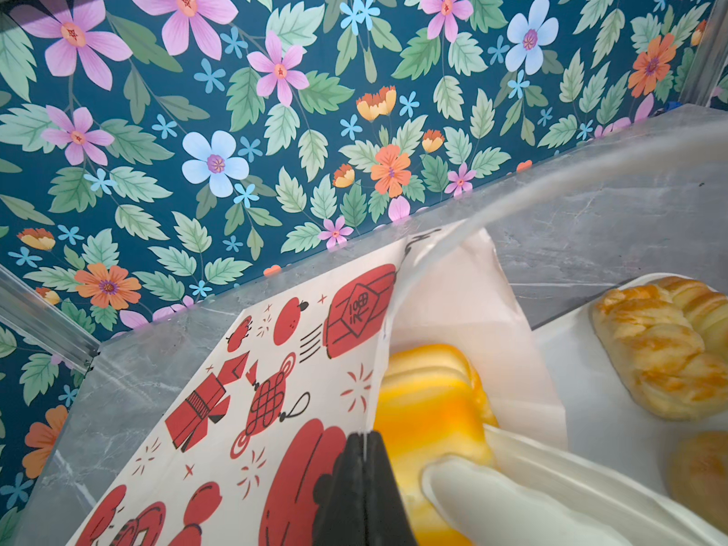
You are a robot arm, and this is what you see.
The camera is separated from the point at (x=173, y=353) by 45.2 centimetres.
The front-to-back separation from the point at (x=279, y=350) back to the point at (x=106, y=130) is 20.6 centimetres.
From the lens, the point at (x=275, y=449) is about 12.6 centimetres away.
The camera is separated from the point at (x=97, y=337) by 54.2 centimetres.
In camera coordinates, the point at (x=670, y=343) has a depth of 23.7 centimetres.
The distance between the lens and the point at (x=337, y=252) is 51.6 centimetres.
